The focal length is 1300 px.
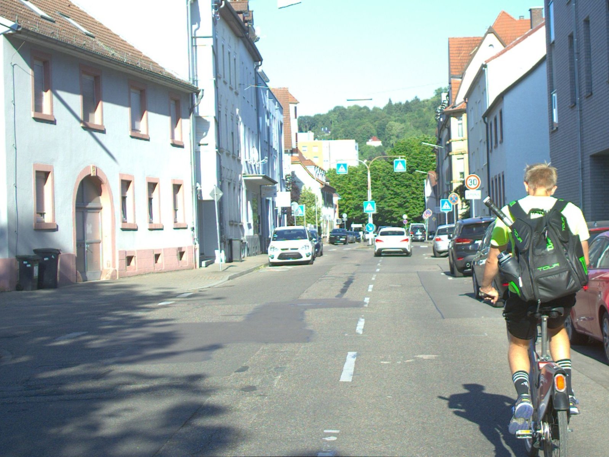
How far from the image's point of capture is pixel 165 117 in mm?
44695

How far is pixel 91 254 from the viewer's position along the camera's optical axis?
37875mm

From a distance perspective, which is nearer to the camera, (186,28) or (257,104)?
(186,28)

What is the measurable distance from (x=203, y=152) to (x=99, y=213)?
972 cm

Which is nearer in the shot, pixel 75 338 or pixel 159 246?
pixel 75 338

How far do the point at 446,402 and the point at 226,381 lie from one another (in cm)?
260

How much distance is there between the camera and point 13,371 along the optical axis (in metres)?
15.2

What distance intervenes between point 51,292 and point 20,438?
23626mm

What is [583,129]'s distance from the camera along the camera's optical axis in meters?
36.7

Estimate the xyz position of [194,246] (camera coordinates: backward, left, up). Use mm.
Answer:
(-46926, 3971, -666)

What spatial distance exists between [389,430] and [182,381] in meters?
3.80

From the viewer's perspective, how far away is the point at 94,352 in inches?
672

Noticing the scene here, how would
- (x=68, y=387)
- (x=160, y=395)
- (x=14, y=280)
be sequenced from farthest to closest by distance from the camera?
(x=14, y=280), (x=68, y=387), (x=160, y=395)

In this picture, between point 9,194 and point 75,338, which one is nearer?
point 75,338

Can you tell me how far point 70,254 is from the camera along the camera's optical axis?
34508 mm

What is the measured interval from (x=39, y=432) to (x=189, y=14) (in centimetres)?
3978

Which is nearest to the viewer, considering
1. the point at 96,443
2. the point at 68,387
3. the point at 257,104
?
the point at 96,443

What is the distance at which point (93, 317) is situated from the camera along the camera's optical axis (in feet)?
81.4

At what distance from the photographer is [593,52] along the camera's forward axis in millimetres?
34497

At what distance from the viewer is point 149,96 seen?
143 feet

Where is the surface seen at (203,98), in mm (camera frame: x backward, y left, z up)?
(-48937, 3798, 4835)

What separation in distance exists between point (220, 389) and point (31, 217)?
22.7 meters

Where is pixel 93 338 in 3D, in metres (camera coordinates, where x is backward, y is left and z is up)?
(-19.20, 3.12, -1.61)
